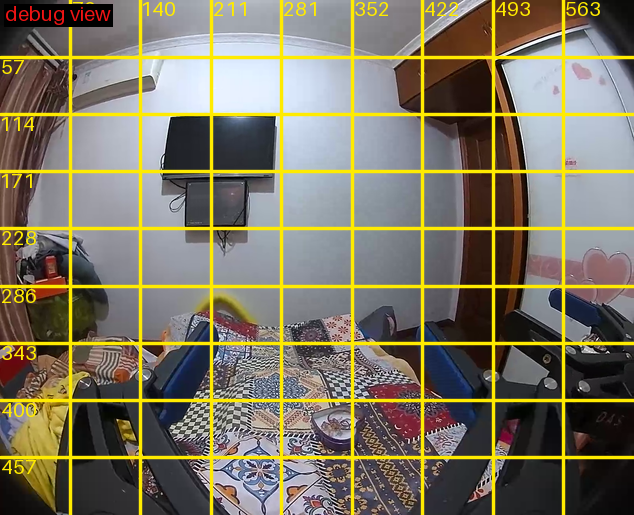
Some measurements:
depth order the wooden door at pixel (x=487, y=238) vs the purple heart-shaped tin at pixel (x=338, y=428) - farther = the wooden door
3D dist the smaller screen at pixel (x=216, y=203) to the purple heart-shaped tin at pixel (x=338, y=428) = 1.36 meters
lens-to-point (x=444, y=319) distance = 2.15 meters
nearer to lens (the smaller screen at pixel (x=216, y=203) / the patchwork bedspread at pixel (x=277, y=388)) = the patchwork bedspread
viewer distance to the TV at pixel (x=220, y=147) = 1.33 meters
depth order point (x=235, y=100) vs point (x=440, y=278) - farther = point (x=440, y=278)
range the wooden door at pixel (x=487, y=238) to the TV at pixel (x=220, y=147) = 2.15 meters
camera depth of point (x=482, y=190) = 1.72 meters
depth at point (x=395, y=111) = 1.74 meters
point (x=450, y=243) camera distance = 2.05 meters
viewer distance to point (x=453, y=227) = 2.04 meters
